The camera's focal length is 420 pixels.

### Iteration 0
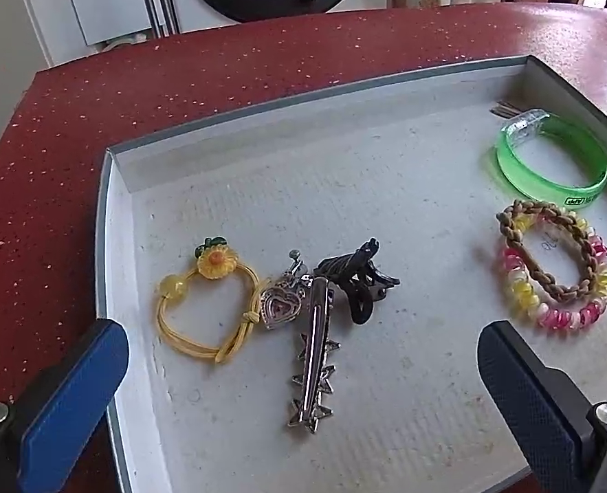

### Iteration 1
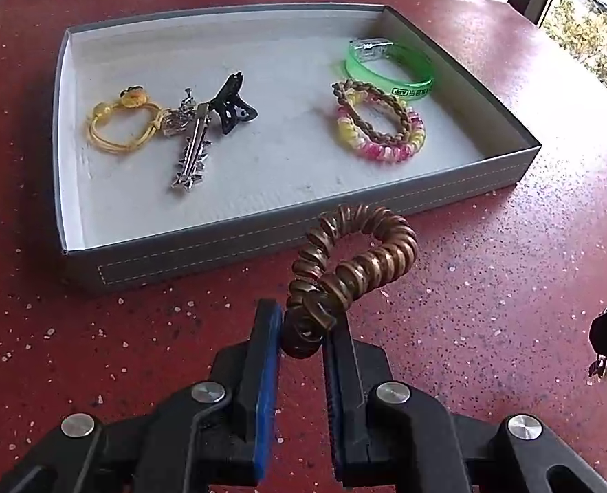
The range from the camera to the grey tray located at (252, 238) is 194 mm.
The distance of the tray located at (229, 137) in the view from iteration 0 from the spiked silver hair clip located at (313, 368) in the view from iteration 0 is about 138 mm.
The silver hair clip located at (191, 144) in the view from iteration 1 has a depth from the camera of 236 mm.
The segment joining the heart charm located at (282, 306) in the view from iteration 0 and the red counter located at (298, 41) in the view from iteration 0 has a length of 263 mm.
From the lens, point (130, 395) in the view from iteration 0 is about 149 mm away.
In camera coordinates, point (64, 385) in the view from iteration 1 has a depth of 157 mm.
